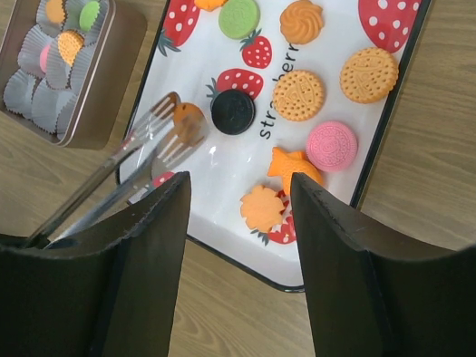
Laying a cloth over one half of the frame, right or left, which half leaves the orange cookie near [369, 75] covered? Right.
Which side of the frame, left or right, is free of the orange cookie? Left.
